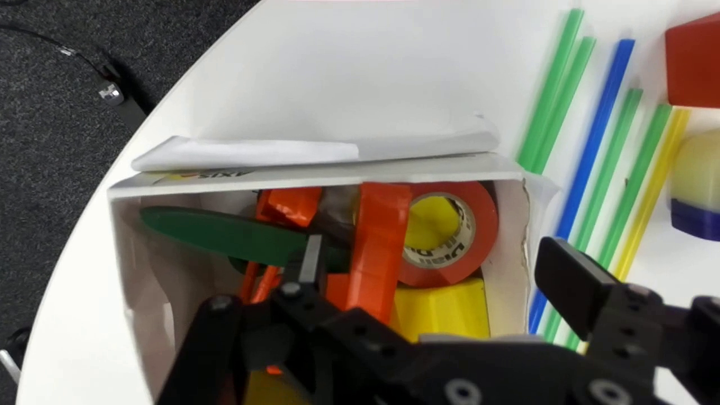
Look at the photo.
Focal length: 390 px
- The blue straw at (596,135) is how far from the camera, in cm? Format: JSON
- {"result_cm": 26.1}
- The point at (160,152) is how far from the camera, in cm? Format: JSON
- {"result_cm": 16.5}
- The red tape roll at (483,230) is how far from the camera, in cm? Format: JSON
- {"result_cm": 20.1}
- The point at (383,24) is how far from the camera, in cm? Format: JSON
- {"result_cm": 23.2}
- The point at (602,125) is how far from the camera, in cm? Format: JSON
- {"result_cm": 26.0}
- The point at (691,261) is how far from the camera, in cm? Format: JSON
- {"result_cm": 30.0}
